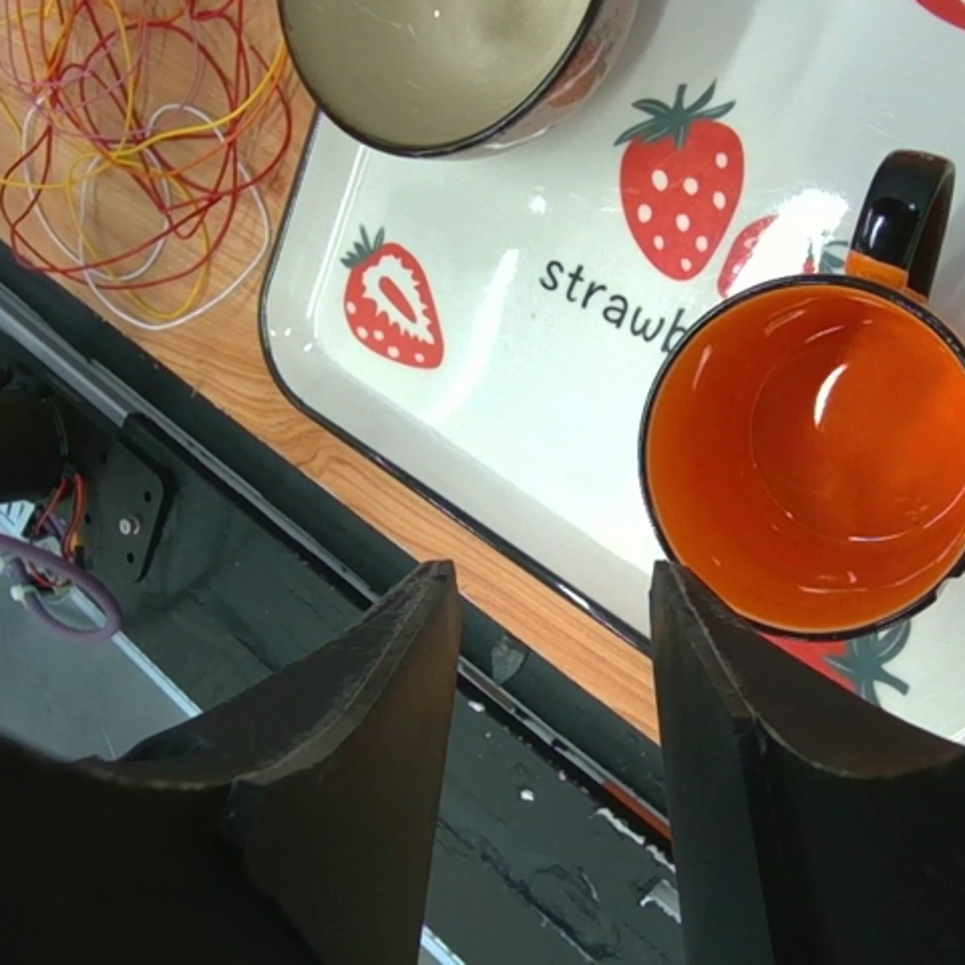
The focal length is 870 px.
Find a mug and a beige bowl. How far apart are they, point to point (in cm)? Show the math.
Mug: pixel (823, 447), depth ≈ 28.6 cm
Beige bowl: pixel (443, 75), depth ≈ 31.2 cm
Offset across the image ≈ 18.7 cm
Depth offset = 31.2 − 28.6 = 2.6 cm
Distance = √(offset across the image² + depth offset²) = √(18.7² + 2.6²) = 18.9 cm
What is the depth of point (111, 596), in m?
0.494
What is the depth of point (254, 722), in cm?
7.9
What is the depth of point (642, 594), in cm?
32.9
